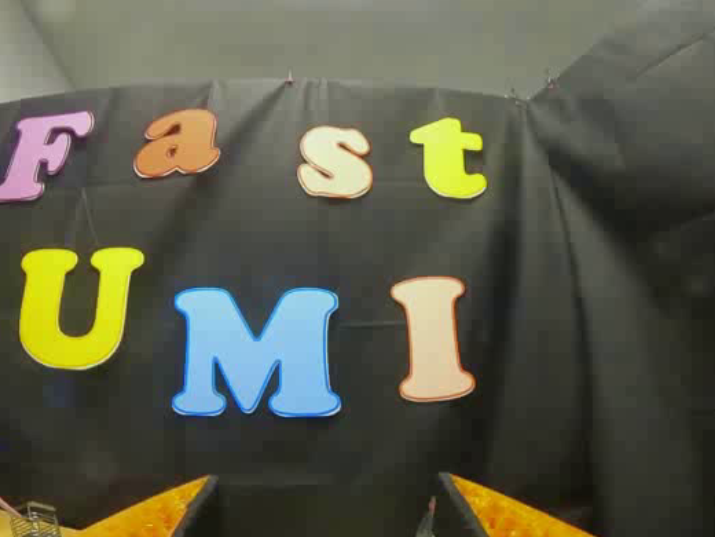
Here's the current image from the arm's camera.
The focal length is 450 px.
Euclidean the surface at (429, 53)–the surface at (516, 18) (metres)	0.56
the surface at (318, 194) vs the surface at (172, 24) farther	surface at (172, 24)
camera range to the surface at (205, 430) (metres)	0.83
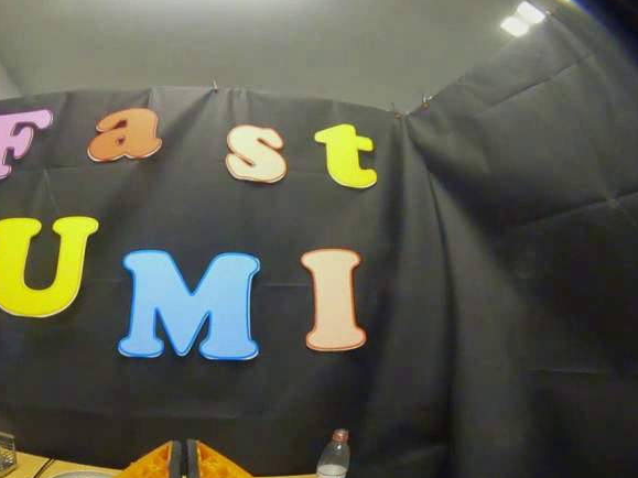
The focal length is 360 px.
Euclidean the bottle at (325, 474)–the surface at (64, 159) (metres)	1.16
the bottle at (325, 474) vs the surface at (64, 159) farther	surface at (64, 159)
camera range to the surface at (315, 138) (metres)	1.14
